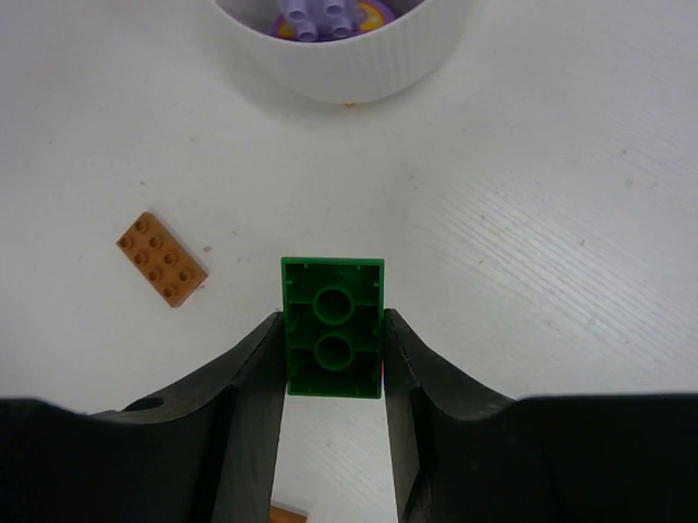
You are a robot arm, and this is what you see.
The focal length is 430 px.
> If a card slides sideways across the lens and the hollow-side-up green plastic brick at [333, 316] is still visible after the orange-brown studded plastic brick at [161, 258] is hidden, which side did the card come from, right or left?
left
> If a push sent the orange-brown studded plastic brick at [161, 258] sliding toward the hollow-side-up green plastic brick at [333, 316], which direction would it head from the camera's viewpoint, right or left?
right
